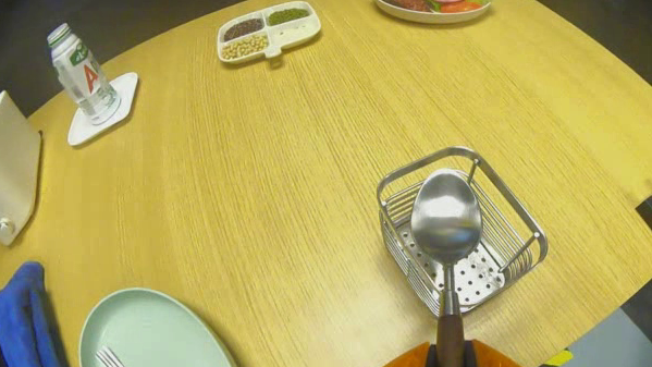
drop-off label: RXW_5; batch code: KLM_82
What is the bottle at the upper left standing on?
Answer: The bottle is standing on a white coaster or small tray.
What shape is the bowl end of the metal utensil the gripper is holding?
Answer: It is a rounded oval.
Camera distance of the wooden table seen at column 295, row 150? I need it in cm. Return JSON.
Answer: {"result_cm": 36.6}
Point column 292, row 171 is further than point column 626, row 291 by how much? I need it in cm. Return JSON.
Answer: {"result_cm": 14.6}
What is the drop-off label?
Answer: RXW_5
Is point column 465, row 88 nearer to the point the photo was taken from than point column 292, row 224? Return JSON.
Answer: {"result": false}
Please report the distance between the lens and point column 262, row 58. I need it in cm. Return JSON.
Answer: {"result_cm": 48.0}
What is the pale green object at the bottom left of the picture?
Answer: A plate
